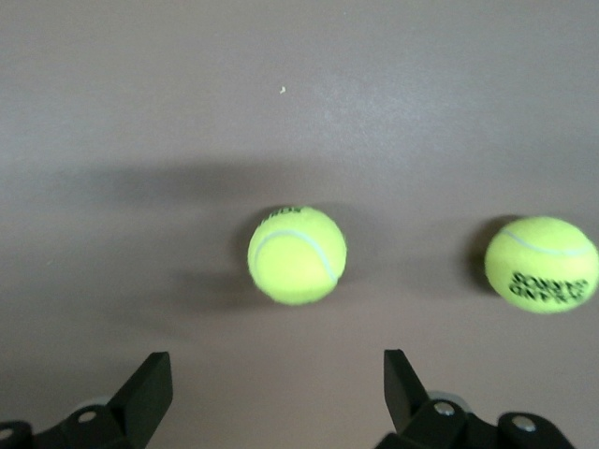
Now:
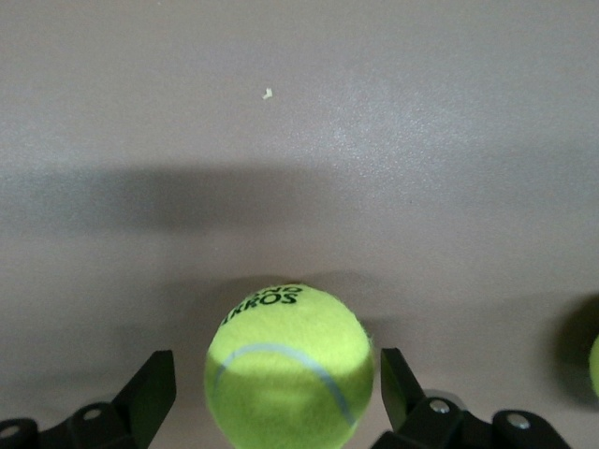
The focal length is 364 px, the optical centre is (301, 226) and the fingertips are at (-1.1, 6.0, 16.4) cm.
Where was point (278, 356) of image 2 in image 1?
[290, 235]
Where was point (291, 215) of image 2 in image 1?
[297, 169]
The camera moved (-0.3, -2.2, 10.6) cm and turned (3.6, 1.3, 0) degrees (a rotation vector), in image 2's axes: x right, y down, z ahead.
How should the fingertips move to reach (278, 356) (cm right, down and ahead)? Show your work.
Same point in image 1: (290, 235)
Lens distortion: small
Without the rotation = (290, 235) rotated by (-3.6, -1.3, 0) degrees = (282, 258)
Disparity in y = 258 − 356 = -98 px
Pixels from centre = 258 − 226 = 32 px
Depth = (focal length × move down − pixels from centre × move ahead) ÷ disparity = (364 × (-2.2) − 32 × 10.6) ÷ (-98) = (-800.8 − 339.2) ÷ (-98) = -1140 ÷ (-98) = 11.6 cm
Right of the camera = (x − centre x) × depth ÷ focal length = (278 − 301) × 11.6 ÷ 364 = -0.7 cm
Down from the camera = (y − centre y) × depth ÷ focal length = (356 − 226) × 11.6 ÷ 364 = 4.1 cm
Offset = (right, down, depth) − fingertips = (-0.7, 4.1, 11.6) − (-1.1, 6.0, 16.4) = (0.4, -1.9, -4.8) cm
Between the fingers? no
